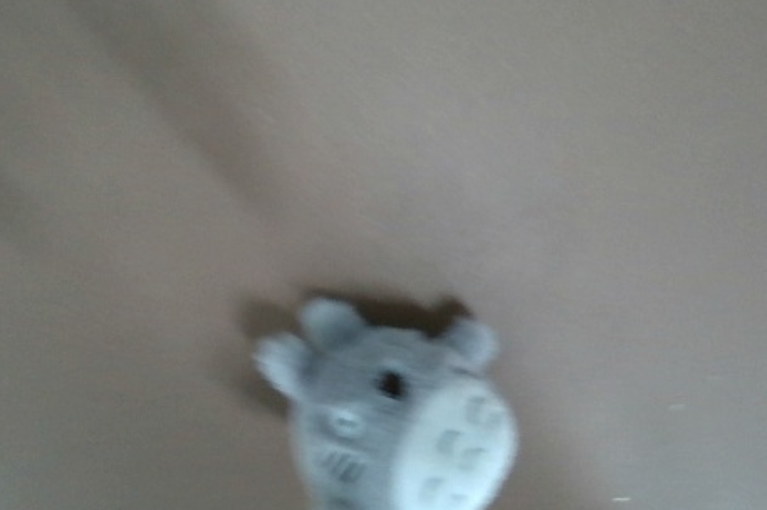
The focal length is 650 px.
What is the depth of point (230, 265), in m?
0.259
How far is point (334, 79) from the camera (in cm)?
23.0
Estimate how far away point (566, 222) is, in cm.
27.8
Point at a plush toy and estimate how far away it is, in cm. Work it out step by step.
Pixel: (403, 425)
Edge pixels: (293, 443), (499, 396)
Span in pixels = √((499 - 293)² + (443 - 396)²) = 211 px
True span ≈ 7.9 cm
Distance from the camera = focal length · true span / span in pixels = 650 · 7.9 / 211 = 24.3 cm
